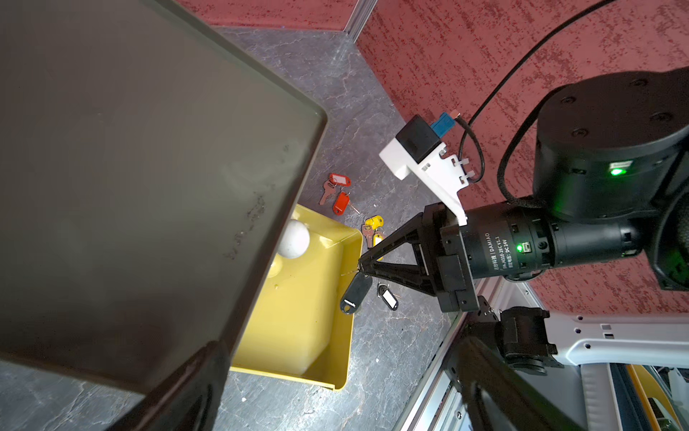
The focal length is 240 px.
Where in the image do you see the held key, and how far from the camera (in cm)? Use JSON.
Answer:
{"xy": [355, 292], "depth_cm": 26.3}

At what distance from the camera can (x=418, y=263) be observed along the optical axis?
0.227 meters

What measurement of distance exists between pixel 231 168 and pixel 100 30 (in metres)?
0.107

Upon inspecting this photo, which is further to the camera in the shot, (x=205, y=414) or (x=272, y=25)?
(x=272, y=25)

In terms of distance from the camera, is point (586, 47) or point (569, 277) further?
point (569, 277)

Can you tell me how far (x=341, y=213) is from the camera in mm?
449

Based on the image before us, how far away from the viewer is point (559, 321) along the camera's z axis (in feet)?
1.194

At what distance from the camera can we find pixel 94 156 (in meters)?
0.121

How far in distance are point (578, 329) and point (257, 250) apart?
0.458 m

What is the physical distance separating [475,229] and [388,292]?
268 millimetres

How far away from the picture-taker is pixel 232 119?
6.53 inches

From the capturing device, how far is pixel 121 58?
0.144 metres

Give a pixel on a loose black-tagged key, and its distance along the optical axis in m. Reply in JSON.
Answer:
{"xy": [388, 298], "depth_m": 0.430}

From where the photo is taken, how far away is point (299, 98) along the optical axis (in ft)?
0.657

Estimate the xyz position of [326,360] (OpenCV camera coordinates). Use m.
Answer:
(-0.022, 0.191, 0.337)

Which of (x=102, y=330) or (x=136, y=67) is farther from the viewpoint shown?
(x=136, y=67)

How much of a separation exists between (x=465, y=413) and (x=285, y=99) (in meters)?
0.537

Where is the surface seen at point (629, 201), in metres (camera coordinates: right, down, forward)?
(0.151, -0.006, 0.127)

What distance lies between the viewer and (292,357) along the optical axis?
320 mm
